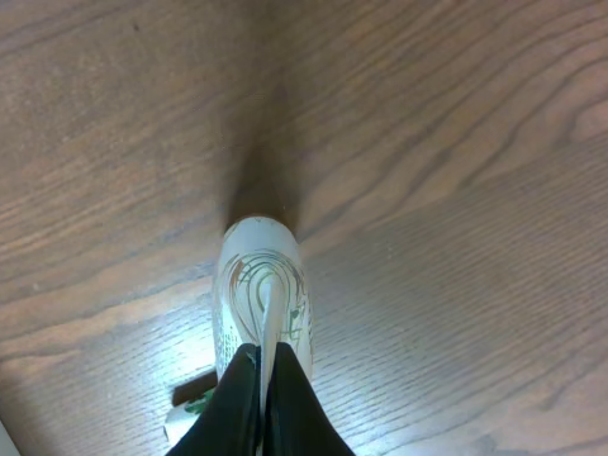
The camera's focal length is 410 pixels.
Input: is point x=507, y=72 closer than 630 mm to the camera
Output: Yes.
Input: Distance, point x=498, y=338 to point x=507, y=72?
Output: 182 mm.
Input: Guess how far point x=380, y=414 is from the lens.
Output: 308 mm.
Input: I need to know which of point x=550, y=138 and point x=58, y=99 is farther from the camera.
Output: Point x=550, y=138.
